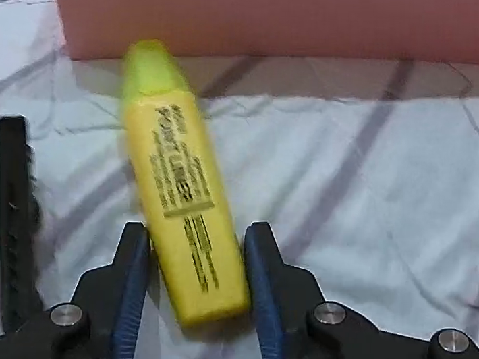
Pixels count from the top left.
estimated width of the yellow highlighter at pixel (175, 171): 24 mm
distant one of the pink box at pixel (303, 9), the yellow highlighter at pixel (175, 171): the pink box
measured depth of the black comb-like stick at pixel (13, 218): 104 mm
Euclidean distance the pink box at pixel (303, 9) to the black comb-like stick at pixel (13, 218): 130 mm
